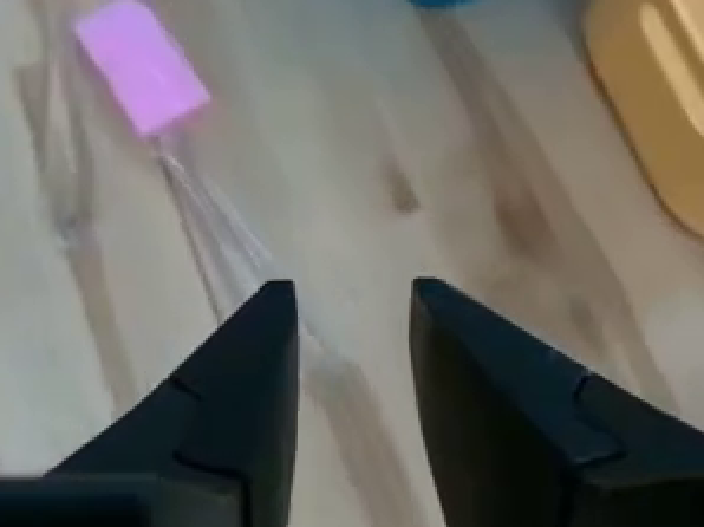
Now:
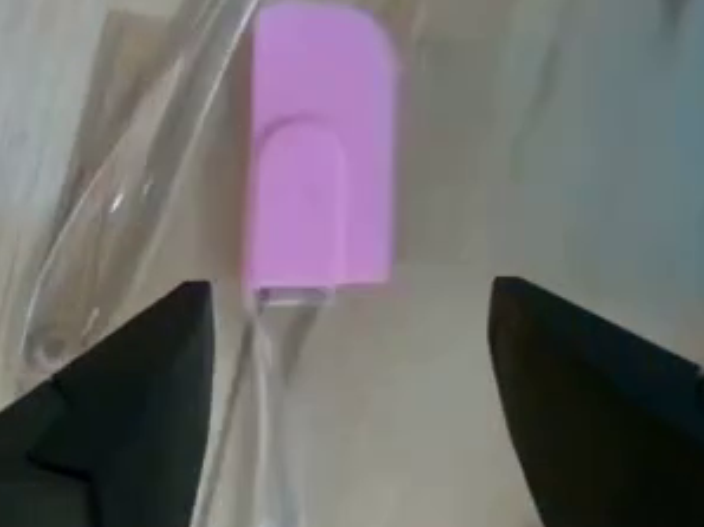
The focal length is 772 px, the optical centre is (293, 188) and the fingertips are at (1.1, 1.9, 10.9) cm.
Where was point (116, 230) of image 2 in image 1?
[72, 160]
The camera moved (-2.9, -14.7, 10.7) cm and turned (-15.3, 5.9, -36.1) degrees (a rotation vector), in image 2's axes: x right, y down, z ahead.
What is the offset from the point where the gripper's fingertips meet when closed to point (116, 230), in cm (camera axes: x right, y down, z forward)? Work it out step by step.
Same point in image 1: (72, 160)
Lens distortion: small
With the camera's turn undone = (72, 160) rotated by (15.3, -5.9, 36.1) degrees = (102, -212)
Disparity in y = -212 - 230 = -442 px
Pixels from centre = -212 - 188 = -400 px
Depth = (focal length * move down - pixels from centre * move ahead) / disparity = (772 * (-14.7) - (-400) * 10.7) / (-442) = (-11348.4 - (-4280)) / (-442) = -7068.4 / (-442) = 16.0 cm
Right of the camera = (x - centre x) * depth / focal length = (116 - 293) * 16.0 / 772 = -3.7 cm
Down from the camera = (y - centre y) * depth / focal length = (230 - 188) * 16.0 / 772 = 0.9 cm
Offset = (right, down, depth) - fingertips = (-3.7, 0.9, 16.0) - (1.1, 1.9, 10.9) = (-4.8, -1.0, 5.1) cm
Would closing now pinch that exact spot? no
